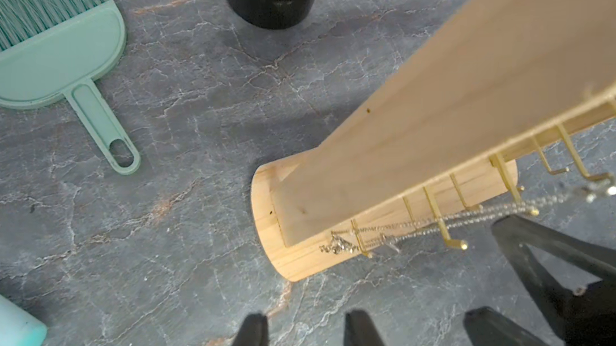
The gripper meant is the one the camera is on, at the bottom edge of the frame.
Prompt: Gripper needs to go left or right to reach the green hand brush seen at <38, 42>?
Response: Left!

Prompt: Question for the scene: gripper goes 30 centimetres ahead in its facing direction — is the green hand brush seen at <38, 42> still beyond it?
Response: nope

